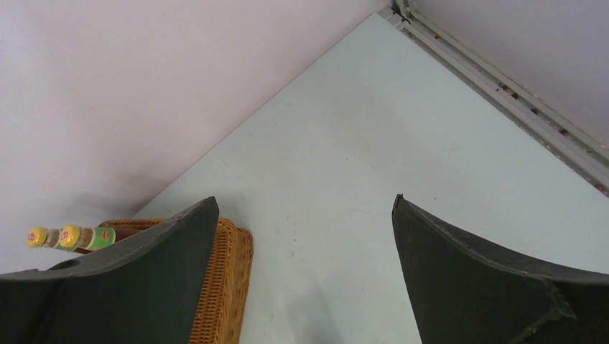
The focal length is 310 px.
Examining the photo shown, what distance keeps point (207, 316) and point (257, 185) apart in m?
0.233

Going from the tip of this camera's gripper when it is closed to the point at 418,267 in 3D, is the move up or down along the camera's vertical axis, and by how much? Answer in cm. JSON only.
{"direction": "down", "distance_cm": 1.9}

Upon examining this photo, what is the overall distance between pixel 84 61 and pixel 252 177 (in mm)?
317

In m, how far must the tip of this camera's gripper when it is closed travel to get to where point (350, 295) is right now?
0.328

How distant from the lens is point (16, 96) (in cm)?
44.8

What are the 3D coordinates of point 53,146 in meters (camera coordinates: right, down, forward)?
(-0.436, -0.044, 0.526)

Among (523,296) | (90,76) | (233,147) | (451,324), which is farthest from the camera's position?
(233,147)

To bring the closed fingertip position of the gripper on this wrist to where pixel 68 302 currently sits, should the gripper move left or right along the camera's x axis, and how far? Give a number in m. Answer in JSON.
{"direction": "left", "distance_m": 0.041}

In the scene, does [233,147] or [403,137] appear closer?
[403,137]

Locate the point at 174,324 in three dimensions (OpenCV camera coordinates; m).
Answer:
(-0.043, 0.049, 0.100)

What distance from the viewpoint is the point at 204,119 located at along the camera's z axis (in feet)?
2.031

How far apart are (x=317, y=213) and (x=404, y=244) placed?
1.217 ft

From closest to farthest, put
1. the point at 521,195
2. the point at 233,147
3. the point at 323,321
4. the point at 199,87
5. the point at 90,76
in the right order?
the point at 521,195
the point at 323,321
the point at 90,76
the point at 199,87
the point at 233,147

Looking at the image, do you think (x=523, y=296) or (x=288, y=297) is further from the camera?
(x=288, y=297)

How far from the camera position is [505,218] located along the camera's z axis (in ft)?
1.243

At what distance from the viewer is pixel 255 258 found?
0.524 m

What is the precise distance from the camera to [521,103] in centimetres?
45.7

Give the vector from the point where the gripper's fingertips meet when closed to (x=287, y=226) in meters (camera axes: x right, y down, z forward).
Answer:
(-0.031, 0.075, 0.368)

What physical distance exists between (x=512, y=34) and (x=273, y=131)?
40.9cm

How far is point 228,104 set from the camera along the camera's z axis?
24.32 inches

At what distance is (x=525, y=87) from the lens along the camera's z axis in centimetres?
46.0

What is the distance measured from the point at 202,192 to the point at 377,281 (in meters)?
0.396

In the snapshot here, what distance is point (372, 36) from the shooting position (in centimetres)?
57.7

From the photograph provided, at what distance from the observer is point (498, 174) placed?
39.9cm

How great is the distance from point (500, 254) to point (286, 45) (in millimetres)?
565

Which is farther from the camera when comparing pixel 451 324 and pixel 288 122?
pixel 288 122

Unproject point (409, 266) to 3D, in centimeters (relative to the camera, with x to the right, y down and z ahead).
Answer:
(4.2, 3.8, 12.6)
